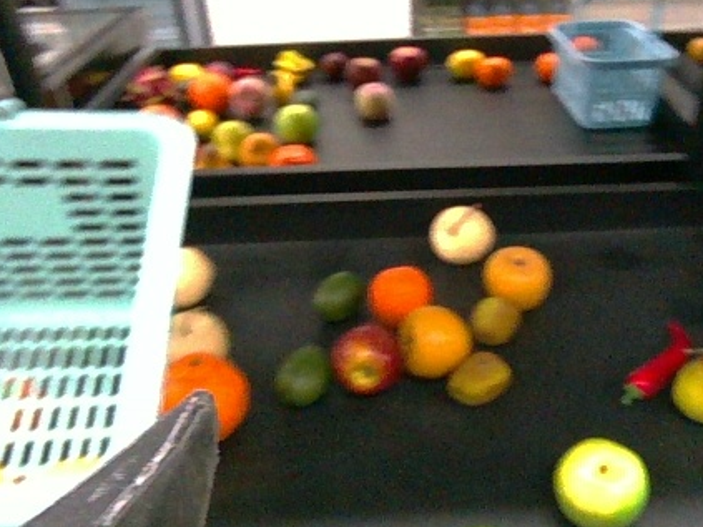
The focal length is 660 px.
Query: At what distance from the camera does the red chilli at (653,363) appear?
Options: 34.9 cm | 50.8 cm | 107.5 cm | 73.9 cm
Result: 73.9 cm
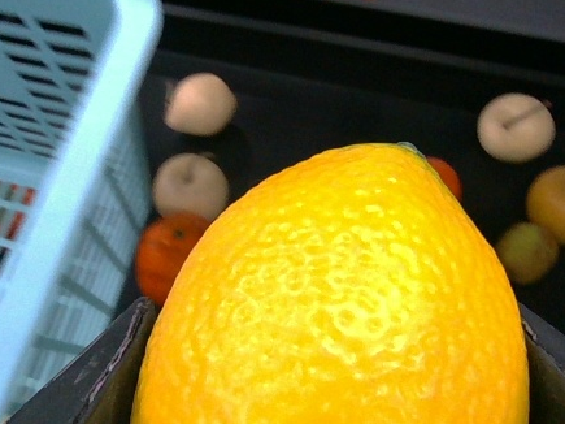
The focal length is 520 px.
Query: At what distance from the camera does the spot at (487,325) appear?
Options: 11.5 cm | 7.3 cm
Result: 7.3 cm
